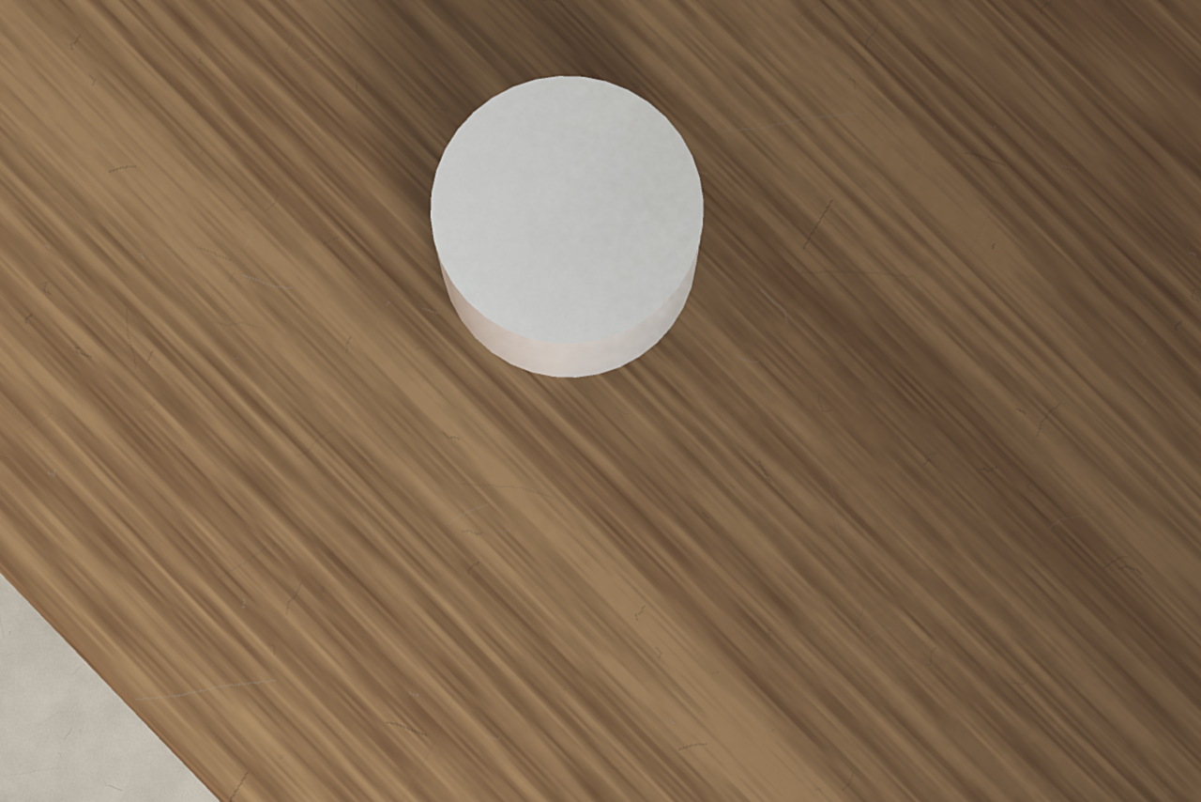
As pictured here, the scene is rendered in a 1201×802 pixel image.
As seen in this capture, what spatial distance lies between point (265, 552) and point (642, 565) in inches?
3.11

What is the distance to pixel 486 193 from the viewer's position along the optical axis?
0.61 metres

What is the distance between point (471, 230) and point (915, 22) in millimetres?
116

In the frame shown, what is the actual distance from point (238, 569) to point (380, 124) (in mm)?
100

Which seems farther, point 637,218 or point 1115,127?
point 1115,127

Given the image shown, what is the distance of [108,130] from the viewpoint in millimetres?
656

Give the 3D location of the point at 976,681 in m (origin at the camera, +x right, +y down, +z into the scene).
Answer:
(0.078, 0.058, 0.638)

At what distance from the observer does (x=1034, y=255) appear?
652 mm

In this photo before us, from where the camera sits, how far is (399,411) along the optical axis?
64.7 centimetres

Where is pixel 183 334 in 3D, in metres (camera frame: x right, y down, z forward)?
(-0.088, -0.014, 0.649)

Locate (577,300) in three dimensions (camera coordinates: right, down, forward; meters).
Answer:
(-0.005, -0.020, 0.607)

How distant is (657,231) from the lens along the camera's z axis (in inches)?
24.00

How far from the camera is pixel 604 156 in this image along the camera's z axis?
0.61 m

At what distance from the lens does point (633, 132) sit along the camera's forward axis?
2.010 ft

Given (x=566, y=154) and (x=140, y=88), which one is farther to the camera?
(x=140, y=88)

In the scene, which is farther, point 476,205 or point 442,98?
point 442,98

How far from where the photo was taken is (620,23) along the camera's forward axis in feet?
2.16

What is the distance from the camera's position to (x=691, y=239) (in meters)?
0.61

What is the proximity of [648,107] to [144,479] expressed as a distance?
0.13 meters

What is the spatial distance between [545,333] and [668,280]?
0.03m

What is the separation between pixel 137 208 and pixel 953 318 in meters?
0.17
